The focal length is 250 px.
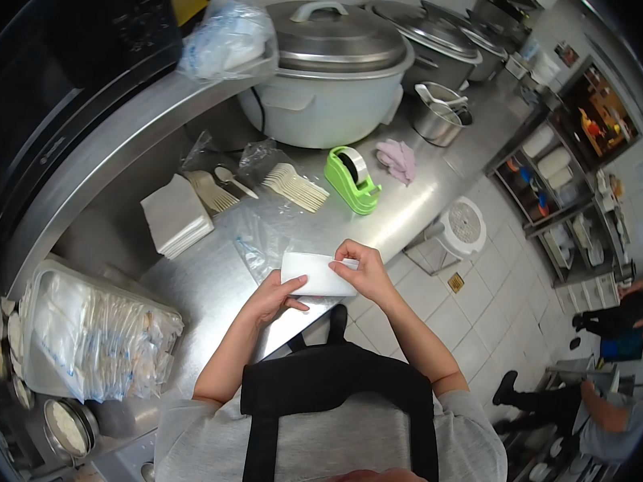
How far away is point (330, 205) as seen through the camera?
1.857 feet

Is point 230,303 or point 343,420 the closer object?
point 343,420

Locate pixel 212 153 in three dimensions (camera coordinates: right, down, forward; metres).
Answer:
(-0.278, -0.230, 0.567)

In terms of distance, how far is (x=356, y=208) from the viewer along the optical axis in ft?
1.88

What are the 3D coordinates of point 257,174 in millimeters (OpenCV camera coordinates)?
(-154, -163, 567)

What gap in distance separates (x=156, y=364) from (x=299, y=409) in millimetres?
339

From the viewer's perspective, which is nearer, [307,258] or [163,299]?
[307,258]

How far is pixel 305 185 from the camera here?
22.30 inches

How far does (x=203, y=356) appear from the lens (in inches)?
17.74

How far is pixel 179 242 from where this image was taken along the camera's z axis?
0.47 metres

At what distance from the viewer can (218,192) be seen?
54.3 cm

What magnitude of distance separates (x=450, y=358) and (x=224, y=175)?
61.6cm

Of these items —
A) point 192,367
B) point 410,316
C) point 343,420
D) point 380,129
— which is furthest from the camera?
point 380,129

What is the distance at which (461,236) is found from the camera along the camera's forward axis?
3.358 feet

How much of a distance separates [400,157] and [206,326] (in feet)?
2.01

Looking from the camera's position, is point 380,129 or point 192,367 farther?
point 380,129

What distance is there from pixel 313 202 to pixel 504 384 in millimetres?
1840

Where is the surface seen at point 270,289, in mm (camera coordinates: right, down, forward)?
(-81, 76, 379)

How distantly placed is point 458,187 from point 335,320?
126.4 centimetres

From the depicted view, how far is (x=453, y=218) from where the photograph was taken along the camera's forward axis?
1.05 m

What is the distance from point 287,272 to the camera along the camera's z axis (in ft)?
1.29

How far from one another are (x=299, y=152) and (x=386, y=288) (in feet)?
1.32

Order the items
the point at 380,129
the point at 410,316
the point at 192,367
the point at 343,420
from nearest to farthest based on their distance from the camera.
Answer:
1. the point at 343,420
2. the point at 410,316
3. the point at 192,367
4. the point at 380,129
